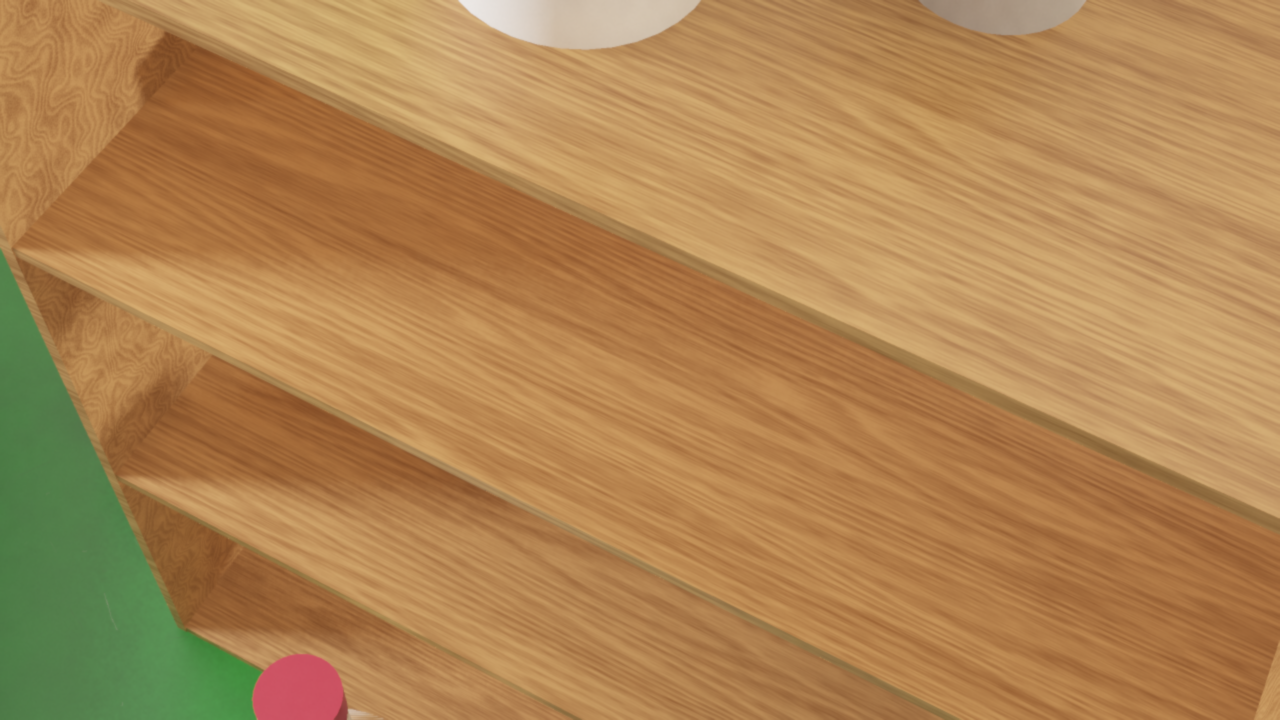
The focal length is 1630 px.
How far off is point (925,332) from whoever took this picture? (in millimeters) 377
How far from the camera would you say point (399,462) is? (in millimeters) 738
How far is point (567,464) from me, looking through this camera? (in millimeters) 548
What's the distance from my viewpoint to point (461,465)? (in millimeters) 545
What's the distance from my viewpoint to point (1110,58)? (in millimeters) 427
